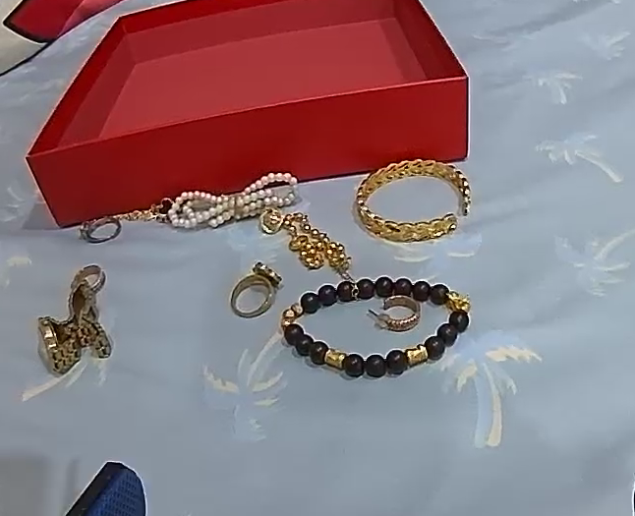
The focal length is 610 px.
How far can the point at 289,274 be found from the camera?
0.280 meters

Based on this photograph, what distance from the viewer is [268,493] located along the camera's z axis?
0.648 ft

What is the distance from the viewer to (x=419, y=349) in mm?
228

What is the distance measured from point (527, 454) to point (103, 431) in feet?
0.533

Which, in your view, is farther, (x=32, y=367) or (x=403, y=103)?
(x=403, y=103)

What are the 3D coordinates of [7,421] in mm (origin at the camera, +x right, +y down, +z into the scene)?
(-139, 69, 239)

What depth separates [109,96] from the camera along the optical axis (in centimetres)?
43.6

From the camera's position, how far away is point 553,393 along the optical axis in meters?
0.208

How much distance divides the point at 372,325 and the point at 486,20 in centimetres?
34.4

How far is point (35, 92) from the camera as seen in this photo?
0.521 metres

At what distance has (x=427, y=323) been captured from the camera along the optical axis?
24.4 centimetres

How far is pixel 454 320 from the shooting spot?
0.236 m

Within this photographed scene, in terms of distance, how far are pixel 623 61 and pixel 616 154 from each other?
0.428 ft

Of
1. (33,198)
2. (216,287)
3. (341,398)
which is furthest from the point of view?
(33,198)

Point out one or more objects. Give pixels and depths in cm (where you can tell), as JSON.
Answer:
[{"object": "black bead bracelet", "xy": [378, 328]}, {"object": "gold watch", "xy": [71, 333], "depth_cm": 26.7}, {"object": "pearl bracelet", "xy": [231, 205]}, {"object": "empty red box", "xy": [260, 102]}, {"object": "gold ring", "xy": [256, 294]}, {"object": "gold bangle", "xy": [413, 215]}]

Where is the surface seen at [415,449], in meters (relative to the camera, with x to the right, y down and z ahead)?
(0.033, 0.066, 0.201)

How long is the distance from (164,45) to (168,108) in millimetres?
116

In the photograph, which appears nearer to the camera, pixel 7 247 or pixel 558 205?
pixel 558 205
